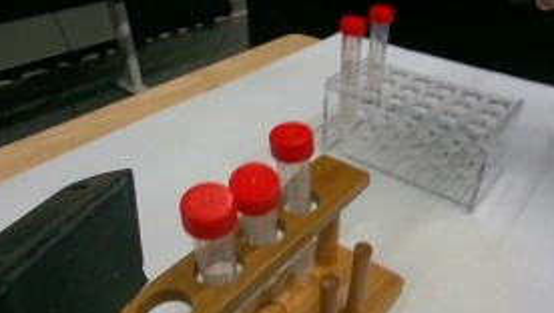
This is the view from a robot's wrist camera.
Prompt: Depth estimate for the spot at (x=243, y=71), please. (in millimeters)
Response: 645 millimeters

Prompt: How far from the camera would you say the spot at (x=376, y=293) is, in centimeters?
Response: 26.6 centimeters

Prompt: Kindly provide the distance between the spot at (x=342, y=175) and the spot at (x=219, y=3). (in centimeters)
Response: 257.5 centimeters

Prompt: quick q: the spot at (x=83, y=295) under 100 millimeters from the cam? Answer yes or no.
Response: yes

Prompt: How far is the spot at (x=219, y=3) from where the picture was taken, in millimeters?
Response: 2632 millimeters

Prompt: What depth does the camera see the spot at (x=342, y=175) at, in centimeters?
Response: 25.4 centimeters

